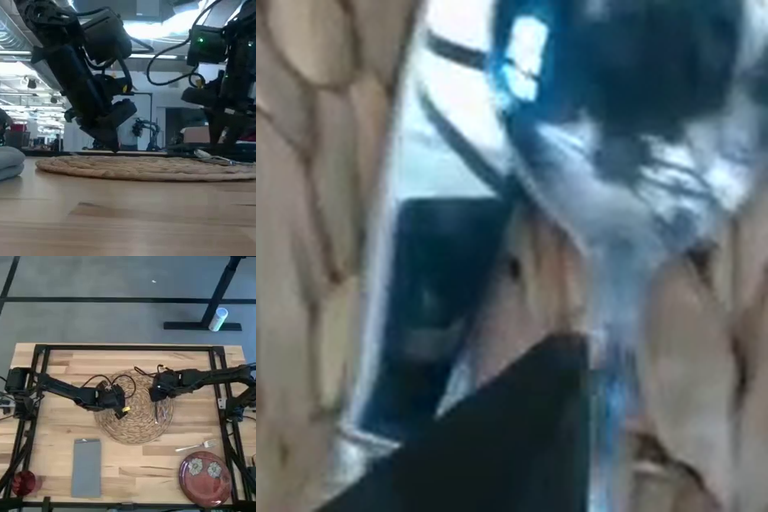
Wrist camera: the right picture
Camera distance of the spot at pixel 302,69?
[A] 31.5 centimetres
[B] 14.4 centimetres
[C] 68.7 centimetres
B
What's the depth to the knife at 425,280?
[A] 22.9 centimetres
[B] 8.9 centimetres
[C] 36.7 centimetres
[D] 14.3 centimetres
D
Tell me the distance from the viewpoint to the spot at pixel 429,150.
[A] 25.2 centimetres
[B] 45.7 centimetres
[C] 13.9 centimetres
C
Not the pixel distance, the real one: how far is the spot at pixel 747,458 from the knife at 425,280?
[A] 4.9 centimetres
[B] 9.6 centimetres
A
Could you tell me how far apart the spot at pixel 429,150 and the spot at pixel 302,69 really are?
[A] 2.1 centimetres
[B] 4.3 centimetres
A
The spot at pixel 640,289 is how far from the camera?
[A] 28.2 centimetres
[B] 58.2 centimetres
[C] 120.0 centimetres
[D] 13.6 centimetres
D
